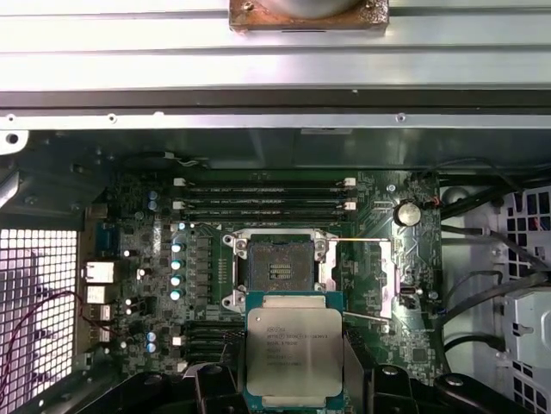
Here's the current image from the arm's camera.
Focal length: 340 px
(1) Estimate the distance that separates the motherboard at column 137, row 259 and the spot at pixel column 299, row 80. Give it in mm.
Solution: around 225 mm
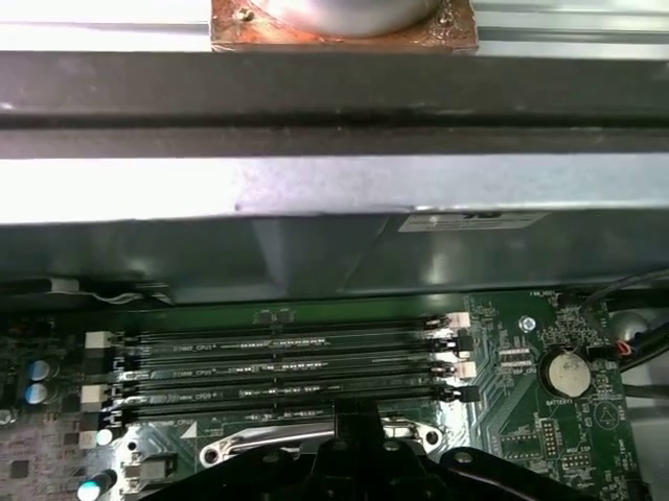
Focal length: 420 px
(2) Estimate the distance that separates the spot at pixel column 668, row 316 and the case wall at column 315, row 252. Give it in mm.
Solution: around 216 mm
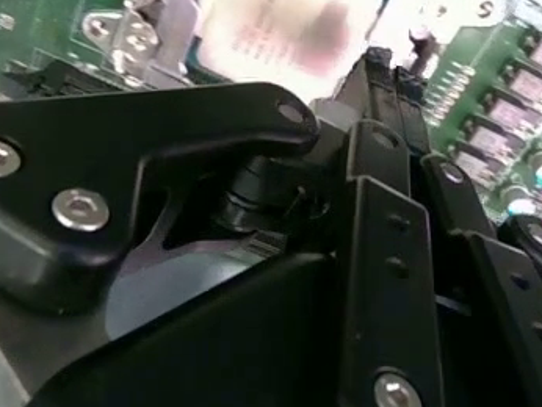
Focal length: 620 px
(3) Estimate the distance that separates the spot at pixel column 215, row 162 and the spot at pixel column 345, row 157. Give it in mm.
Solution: around 25 mm
